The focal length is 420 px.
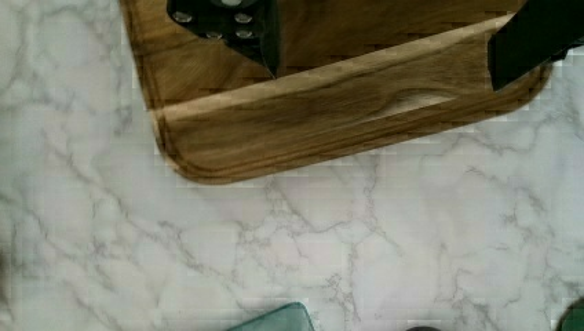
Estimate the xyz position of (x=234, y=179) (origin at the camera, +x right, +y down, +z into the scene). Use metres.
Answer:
(-0.062, 0.018, 0.413)

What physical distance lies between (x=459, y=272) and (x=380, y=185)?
4.32 inches

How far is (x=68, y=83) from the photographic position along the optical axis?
0.439 meters

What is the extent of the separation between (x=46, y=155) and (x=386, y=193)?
346 mm

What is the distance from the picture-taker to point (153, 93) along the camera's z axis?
0.416m

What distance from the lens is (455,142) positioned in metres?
0.414

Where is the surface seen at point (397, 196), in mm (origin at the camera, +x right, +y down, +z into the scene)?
(96, 35, 413)

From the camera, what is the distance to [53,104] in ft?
1.440

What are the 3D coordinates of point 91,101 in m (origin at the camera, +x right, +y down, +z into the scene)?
(-0.212, -0.061, 0.437)

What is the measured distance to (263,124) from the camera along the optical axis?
0.411 meters

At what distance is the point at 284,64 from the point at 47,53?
250 mm

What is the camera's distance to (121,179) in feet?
1.410

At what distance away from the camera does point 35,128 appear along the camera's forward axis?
1.438 ft

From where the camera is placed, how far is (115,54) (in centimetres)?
43.8

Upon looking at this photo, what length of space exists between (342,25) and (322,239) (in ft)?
0.677

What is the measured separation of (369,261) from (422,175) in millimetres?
97

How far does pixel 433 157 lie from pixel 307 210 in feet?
0.434

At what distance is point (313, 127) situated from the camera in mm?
408
